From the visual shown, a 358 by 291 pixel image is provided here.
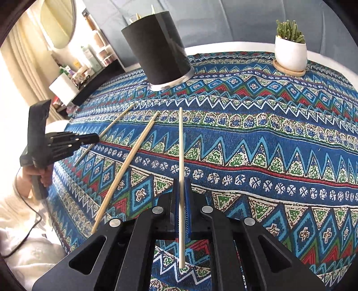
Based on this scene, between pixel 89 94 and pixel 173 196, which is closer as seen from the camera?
pixel 173 196

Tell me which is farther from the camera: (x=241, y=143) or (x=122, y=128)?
(x=122, y=128)

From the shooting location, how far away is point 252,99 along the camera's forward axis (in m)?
0.176

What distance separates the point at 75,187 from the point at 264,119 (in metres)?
0.328

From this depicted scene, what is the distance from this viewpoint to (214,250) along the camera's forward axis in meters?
0.048

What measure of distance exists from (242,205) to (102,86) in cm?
72.2

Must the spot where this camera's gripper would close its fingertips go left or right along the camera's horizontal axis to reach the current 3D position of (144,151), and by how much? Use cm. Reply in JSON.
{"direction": "left", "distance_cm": 4.8}

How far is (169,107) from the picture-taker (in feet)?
0.741

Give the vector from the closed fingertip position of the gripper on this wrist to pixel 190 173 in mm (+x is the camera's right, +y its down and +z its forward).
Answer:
(12, -10, 17)

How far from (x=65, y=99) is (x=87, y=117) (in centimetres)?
29.6

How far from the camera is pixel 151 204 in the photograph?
140 millimetres

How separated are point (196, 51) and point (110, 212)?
563 mm

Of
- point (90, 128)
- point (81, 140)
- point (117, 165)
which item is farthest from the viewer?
point (90, 128)

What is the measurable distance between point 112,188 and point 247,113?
0.208m

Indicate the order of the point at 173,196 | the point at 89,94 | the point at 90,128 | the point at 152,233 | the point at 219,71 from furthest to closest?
the point at 89,94 > the point at 90,128 > the point at 219,71 > the point at 173,196 > the point at 152,233

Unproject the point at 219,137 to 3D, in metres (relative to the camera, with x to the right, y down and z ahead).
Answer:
(0.048, -0.014, 0.160)

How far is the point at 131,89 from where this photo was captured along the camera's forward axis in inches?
14.01

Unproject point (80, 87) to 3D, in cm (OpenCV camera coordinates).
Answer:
(-55.3, -34.5, 57.2)

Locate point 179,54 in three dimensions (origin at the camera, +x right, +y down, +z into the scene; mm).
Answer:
(2, -195, 237)

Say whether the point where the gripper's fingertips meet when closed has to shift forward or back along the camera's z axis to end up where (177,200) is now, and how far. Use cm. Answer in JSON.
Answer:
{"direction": "back", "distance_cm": 3.9}

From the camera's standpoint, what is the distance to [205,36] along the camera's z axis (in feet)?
1.211

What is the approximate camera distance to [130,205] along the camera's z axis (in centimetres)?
14.7

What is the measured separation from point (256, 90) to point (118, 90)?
1.336ft

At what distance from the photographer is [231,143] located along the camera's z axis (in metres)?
0.149

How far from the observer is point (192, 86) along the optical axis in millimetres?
248

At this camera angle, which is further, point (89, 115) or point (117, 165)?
point (89, 115)

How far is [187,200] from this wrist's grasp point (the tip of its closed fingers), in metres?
0.038
